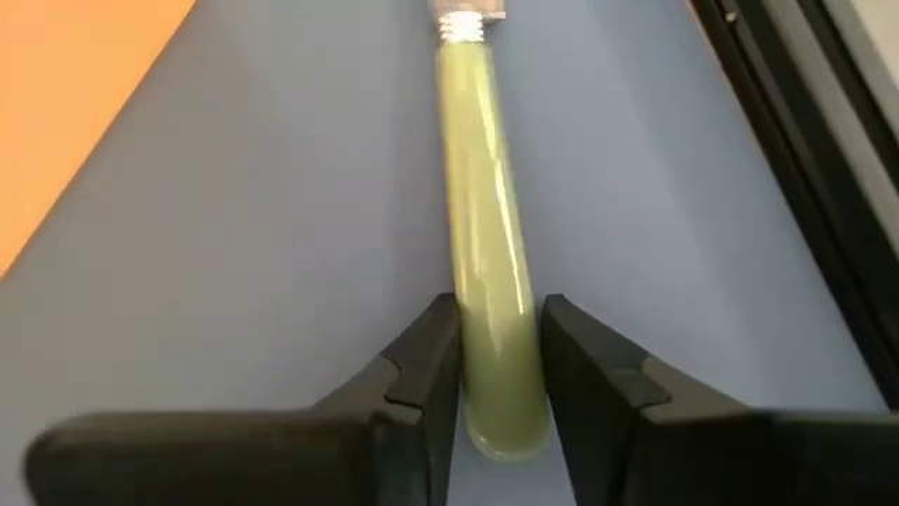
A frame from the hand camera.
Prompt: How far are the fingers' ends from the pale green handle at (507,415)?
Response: 2.3 cm

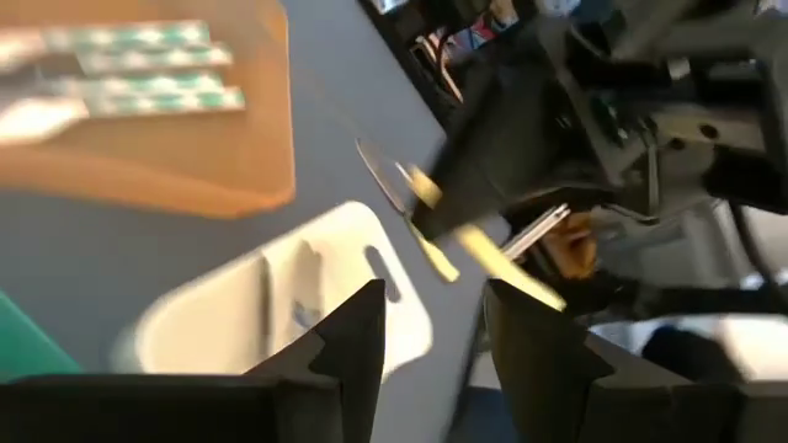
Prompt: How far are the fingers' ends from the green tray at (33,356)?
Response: 19.6 cm

